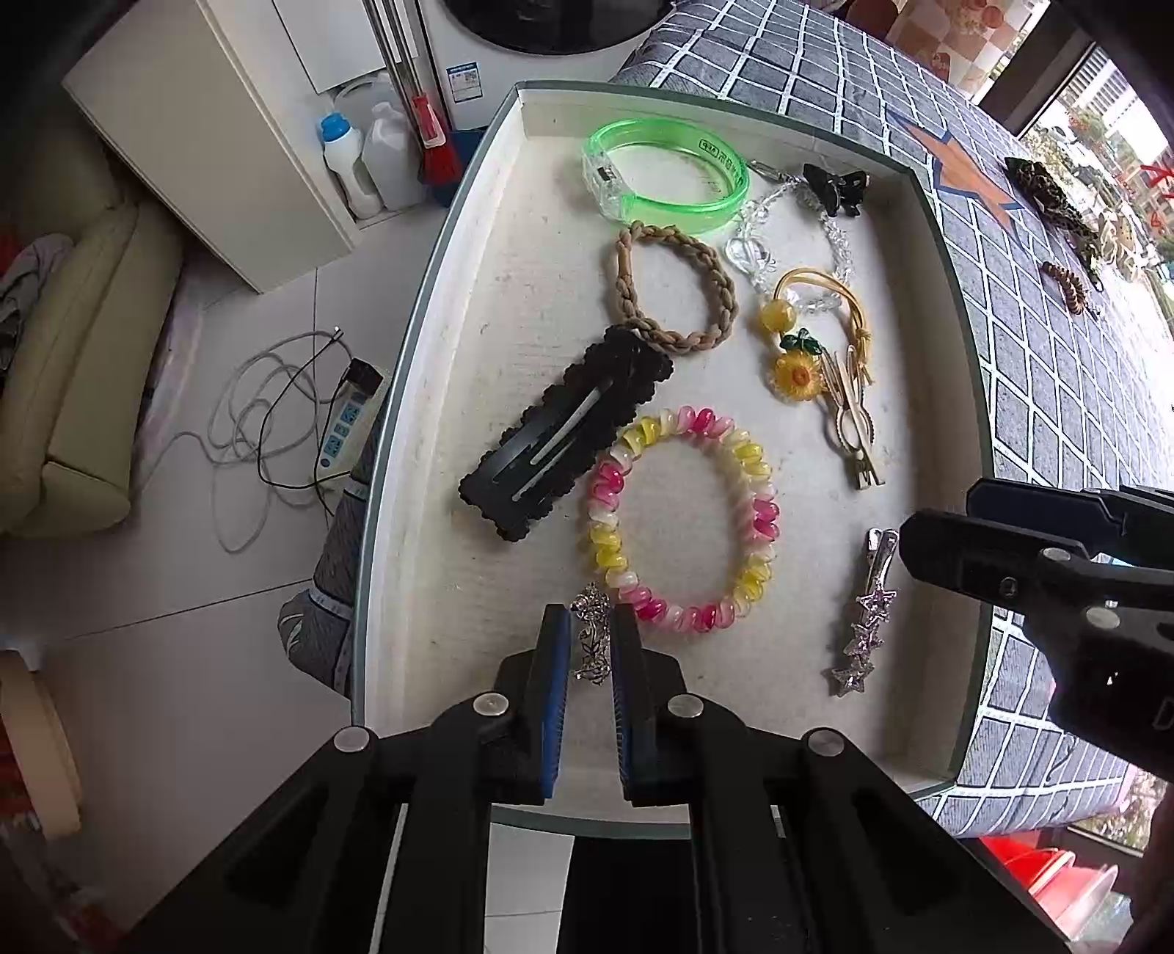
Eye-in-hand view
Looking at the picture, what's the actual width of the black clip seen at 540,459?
Around 0.027 metres.

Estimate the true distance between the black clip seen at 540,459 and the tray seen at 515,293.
Around 0.071 metres.

